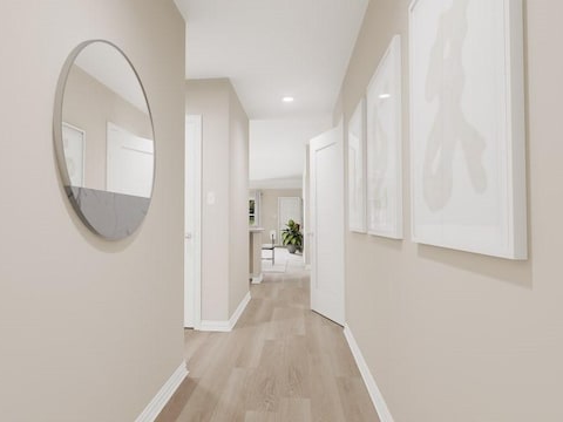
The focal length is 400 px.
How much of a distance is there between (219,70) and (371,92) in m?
1.75

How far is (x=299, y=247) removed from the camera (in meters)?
12.1

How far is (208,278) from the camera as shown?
3.81 meters

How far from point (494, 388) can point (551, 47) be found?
2.43ft

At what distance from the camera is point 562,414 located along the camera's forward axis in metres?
0.72

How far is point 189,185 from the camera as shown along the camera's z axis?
3.81 m

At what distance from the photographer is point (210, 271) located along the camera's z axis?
381 cm

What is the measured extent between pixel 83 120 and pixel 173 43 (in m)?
1.28

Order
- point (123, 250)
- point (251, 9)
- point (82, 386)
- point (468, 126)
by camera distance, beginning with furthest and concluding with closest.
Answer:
point (251, 9) → point (123, 250) → point (82, 386) → point (468, 126)

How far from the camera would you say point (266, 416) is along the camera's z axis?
2.15 m

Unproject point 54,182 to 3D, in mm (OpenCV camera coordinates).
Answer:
(-726, -92, 1233)

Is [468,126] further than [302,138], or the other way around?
[302,138]

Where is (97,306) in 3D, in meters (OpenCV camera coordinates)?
(-0.72, 0.38, 1.53)

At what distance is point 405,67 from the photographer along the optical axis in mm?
1740

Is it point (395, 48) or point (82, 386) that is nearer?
point (82, 386)

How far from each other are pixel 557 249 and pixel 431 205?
2.08 ft

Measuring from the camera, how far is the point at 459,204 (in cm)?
113

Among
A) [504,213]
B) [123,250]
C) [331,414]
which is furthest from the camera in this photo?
[331,414]

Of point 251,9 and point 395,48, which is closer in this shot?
point 395,48

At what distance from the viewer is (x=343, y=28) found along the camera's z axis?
2.98 m

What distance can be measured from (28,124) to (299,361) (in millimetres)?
2496

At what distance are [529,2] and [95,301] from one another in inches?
62.5

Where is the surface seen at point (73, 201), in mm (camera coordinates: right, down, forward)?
(-712, -34, 1323)
